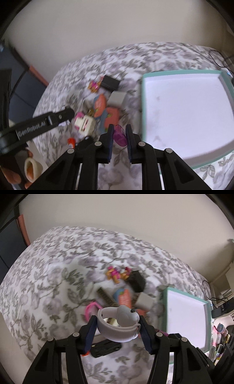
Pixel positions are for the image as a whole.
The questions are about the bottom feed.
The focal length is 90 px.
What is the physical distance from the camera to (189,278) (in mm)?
333

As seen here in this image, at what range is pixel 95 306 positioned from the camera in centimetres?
22.5

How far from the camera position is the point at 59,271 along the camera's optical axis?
0.26 metres

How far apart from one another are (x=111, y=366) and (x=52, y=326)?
0.601ft

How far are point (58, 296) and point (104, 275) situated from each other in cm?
15.5

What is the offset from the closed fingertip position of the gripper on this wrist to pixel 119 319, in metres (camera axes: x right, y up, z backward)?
(0.004, 0.001, 0.012)

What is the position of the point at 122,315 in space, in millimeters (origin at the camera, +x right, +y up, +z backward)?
(7, -28, -117)

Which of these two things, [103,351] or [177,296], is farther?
[177,296]

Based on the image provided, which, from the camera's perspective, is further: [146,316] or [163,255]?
[163,255]

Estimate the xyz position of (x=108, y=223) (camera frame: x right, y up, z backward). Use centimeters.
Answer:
(-4.7, 40.2, -38.6)

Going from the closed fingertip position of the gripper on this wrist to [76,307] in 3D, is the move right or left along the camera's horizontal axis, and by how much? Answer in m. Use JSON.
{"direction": "left", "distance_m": 0.105}

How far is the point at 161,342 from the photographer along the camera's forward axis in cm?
6.2

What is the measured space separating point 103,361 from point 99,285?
20.5cm

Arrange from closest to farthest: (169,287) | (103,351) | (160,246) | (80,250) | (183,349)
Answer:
(183,349), (103,351), (169,287), (80,250), (160,246)

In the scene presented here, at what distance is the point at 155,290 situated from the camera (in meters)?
0.27

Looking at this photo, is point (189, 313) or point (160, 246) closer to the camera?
point (189, 313)

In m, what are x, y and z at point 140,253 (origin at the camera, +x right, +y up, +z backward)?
(0.099, 0.170, -0.341)

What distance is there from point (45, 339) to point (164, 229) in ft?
2.10

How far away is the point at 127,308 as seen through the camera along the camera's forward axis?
0.12 m

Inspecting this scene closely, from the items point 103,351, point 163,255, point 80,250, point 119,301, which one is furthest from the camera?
point 163,255

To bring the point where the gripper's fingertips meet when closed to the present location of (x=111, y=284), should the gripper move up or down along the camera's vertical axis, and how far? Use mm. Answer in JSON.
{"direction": "up", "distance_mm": 64}

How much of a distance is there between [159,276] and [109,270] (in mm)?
185

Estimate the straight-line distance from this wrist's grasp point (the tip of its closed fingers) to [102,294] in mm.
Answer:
106

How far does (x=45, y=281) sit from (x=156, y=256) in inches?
17.95

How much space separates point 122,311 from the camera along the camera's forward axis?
4.65 inches

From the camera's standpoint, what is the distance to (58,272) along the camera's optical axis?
0.25 meters

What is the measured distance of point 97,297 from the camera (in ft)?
0.78
